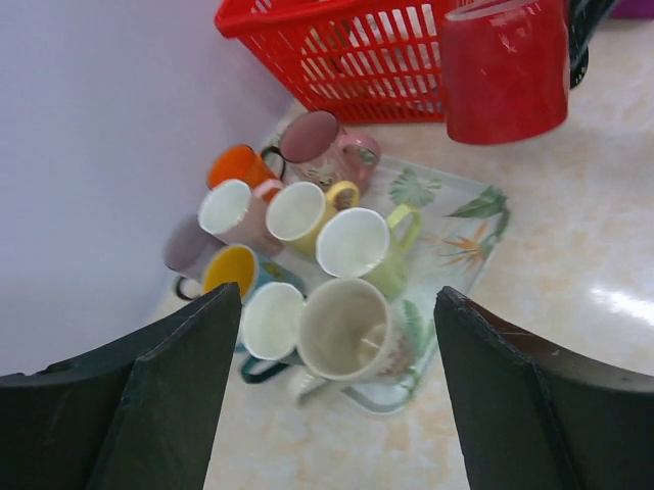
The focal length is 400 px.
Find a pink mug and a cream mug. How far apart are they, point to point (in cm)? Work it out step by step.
Pink mug: pixel (325, 155), depth ~ 48.9 cm
Cream mug: pixel (351, 339), depth ~ 44.5 cm
Difference in the image plane ~ 21.7 cm
Depth difference = 48.9 - 44.5 = 4.4 cm
Distance = sqrt(difference in the image plane**2 + depth difference**2) = sqrt(21.7**2 + 4.4**2) = 22.1 cm
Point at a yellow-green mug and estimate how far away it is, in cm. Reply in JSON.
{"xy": [358, 245], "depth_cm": 43.4}
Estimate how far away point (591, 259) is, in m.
0.421
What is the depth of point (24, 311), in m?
0.542
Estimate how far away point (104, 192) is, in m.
0.568
